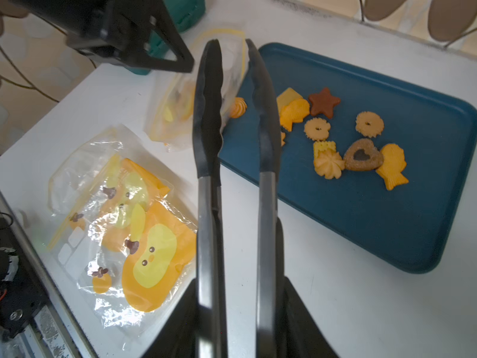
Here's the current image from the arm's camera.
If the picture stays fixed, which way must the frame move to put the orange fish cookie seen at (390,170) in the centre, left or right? right
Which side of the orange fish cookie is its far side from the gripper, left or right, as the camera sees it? right
